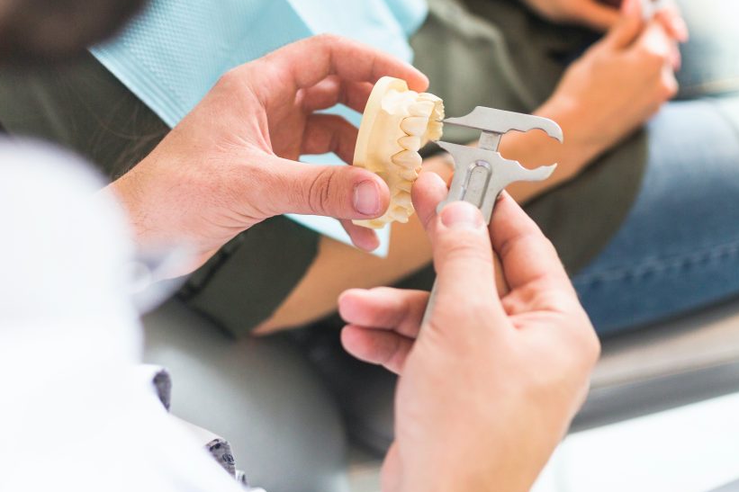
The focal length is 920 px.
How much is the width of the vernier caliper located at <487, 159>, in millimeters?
53
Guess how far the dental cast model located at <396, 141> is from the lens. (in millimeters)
369
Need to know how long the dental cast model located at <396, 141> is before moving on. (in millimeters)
59
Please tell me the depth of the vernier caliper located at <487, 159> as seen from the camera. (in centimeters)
37.1
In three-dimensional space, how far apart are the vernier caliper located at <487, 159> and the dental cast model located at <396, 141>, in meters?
0.037
